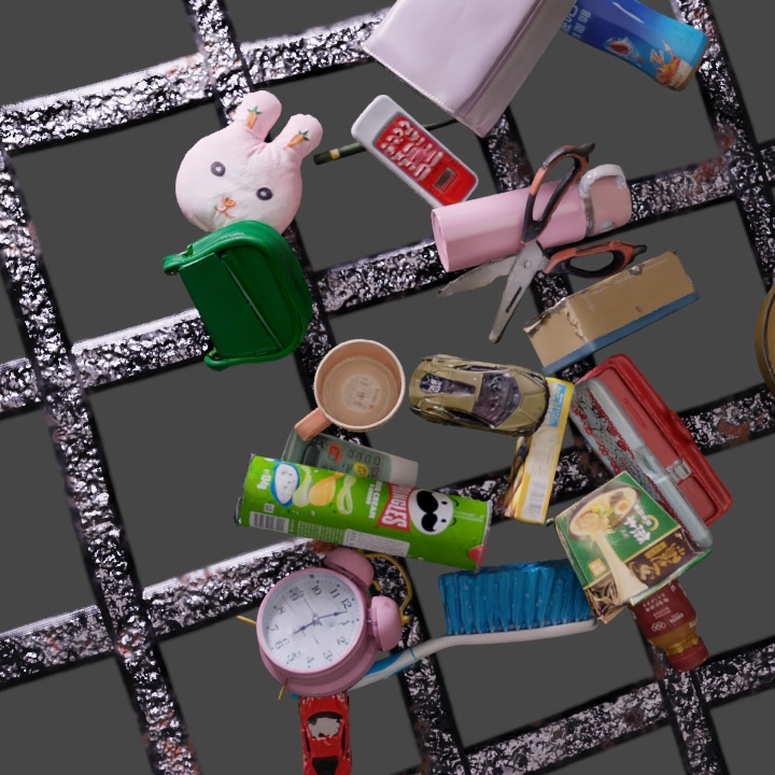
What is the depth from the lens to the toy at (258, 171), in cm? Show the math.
Edge pixels: (184, 155), (309, 154)
Actual span across the line of sight ~ 12.5 cm
Span in pixels = sqrt((309 - 184)**2 + (155 - 154)**2) = 125 px
Focal length ~ 990 px
Depth = focal length * actual span / span in pixels = 990 * 12.5 / 125 = 99.0 cm
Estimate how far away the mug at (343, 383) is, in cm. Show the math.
Edge pixels: (295, 431), (398, 359)
Actual span across the line of sight ~ 12.1 cm
Span in pixels = sqrt((398 - 295)**2 + (431 - 359)**2) = 126 px
Depth = focal length * actual span / span in pixels = 990 * 12.1 / 126 = 95.1 cm
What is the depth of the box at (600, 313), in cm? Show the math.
Edge pixels: (534, 349), (686, 270)
Actual span across the line of sight ~ 16.7 cm
Span in pixels = sqrt((686 - 534)**2 + (349 - 270)**2) = 171 px
Depth = focal length * actual span / span in pixels = 990 * 16.7 / 171 = 96.7 cm
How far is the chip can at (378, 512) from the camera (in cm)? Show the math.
Edge pixels: (243, 489), (486, 539)
Actual span across the line of sight ~ 23.7 cm
Span in pixels = sqrt((486 - 243)**2 + (539 - 489)**2) = 248 px
Depth = focal length * actual span / span in pixels = 990 * 23.7 / 248 = 94.6 cm
